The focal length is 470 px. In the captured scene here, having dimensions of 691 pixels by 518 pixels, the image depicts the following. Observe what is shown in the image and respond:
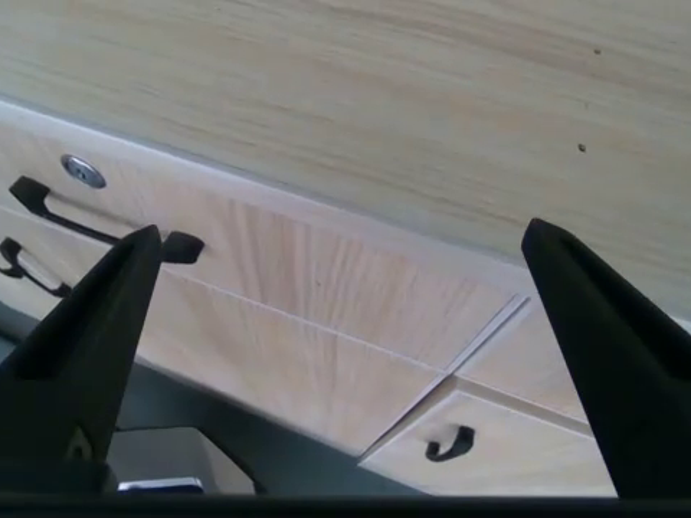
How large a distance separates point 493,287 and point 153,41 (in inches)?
7.34

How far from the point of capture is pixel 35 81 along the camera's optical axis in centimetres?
19.1

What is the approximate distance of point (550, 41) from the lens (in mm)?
243

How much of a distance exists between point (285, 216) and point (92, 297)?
11.4 cm

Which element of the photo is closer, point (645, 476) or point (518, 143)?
point (645, 476)

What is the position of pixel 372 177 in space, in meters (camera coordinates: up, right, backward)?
(0.033, 0.010, -0.192)

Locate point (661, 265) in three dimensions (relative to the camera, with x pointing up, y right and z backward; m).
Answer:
(-0.002, 0.122, -0.190)

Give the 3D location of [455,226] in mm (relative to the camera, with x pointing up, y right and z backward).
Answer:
(13, 42, -187)

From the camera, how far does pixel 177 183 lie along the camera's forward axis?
0.651 ft

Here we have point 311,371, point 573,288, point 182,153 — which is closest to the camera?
point 573,288

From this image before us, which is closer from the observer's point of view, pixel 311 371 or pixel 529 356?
pixel 529 356

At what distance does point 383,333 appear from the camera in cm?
27.2

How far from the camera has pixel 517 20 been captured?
0.812 ft

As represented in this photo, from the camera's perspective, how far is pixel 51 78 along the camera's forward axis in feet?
0.632

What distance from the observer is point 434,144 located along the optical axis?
204 mm

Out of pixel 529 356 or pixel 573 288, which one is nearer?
pixel 573 288

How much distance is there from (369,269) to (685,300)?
12.1cm

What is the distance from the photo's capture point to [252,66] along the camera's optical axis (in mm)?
209

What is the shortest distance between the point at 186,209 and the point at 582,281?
17.0cm

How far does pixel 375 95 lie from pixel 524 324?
123 mm

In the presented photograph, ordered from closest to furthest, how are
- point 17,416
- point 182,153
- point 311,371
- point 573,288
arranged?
point 17,416 < point 573,288 < point 182,153 < point 311,371

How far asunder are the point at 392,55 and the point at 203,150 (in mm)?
102

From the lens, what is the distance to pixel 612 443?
90mm
